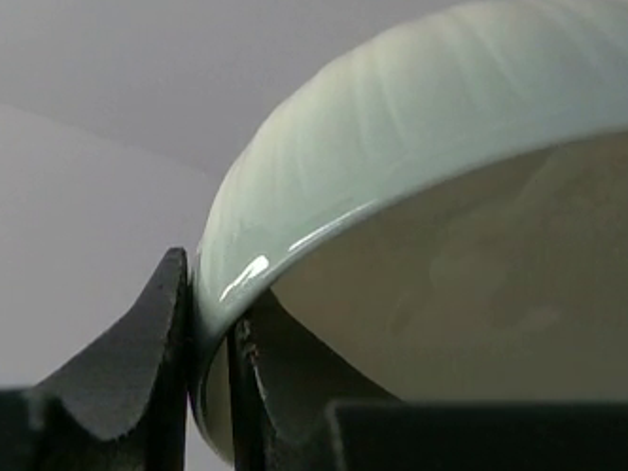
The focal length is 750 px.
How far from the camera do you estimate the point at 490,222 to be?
178mm

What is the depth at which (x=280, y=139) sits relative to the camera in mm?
112

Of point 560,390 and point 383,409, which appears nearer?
point 383,409

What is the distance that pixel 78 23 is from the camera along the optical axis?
24.94 inches

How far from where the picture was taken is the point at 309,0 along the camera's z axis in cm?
53.8

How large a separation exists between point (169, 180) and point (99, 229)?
10.1 cm

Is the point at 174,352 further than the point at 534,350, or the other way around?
the point at 534,350

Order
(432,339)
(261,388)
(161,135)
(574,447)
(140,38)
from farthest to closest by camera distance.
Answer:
(161,135) > (140,38) > (432,339) > (261,388) > (574,447)

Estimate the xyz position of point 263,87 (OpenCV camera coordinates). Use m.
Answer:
(-0.046, -0.134, 0.665)

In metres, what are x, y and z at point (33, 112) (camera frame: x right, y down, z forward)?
(-0.327, -0.142, 0.827)

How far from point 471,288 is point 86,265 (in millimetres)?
697

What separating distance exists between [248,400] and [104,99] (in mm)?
721

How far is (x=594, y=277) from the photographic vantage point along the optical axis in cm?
18.0

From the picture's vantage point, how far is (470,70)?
0.340 feet

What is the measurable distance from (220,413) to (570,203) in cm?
9.3

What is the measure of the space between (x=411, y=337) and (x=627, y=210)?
0.056 m

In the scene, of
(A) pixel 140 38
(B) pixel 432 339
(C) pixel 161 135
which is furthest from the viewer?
(C) pixel 161 135

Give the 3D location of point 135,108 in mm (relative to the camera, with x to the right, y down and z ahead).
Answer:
(-188, -133, 760)

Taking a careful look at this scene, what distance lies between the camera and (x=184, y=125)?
2.530ft

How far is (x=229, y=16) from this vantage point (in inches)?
22.69

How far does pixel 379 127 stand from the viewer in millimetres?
103

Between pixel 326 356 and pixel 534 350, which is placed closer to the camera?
pixel 326 356
